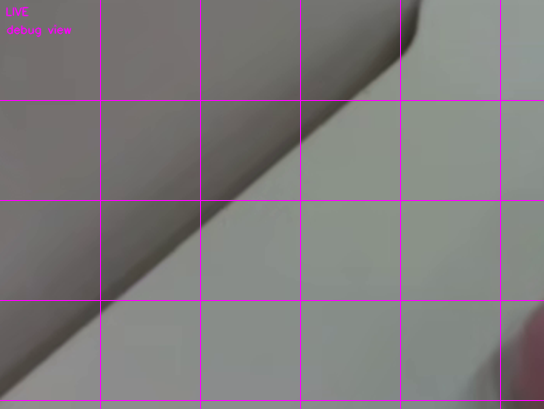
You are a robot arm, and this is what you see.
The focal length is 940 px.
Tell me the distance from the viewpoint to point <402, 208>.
Around 0.40 m.
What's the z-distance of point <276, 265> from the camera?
The camera is 0.38 m from point <276, 265>.
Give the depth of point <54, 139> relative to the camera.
It's about 0.34 m away.
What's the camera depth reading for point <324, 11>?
About 0.43 m.
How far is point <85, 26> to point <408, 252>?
It comes to 0.15 m.
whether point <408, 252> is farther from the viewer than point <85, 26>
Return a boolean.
True
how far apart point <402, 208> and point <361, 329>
My estimate is 0.06 m.
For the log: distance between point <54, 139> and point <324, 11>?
About 0.15 m apart.
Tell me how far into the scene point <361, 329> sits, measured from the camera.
It's roughly 0.36 m from the lens.
